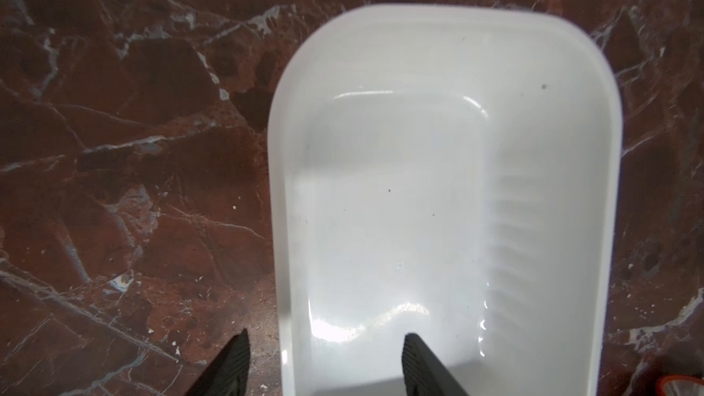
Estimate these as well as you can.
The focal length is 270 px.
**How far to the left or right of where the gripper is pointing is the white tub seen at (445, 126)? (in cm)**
right 7.9 centimeters

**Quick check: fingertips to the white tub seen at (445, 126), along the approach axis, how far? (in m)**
0.116 meters

